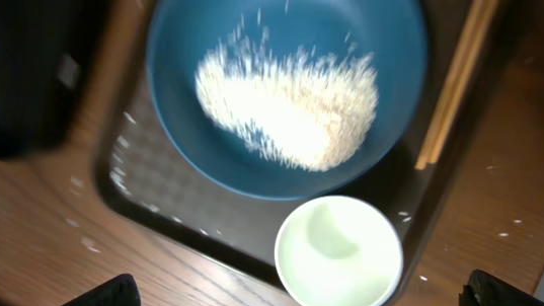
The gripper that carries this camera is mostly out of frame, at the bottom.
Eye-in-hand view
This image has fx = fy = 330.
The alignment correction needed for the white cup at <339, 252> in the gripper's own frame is 0.036 m to the right and 0.097 m down.
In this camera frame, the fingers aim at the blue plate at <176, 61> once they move up.
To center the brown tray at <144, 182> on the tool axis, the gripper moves 0.141 m to the left and 0.056 m down.
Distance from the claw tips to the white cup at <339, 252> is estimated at 0.185 m.
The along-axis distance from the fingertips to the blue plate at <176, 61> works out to 0.215 m.
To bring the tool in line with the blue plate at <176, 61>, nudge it left.
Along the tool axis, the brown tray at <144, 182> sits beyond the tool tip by 0.202 m.
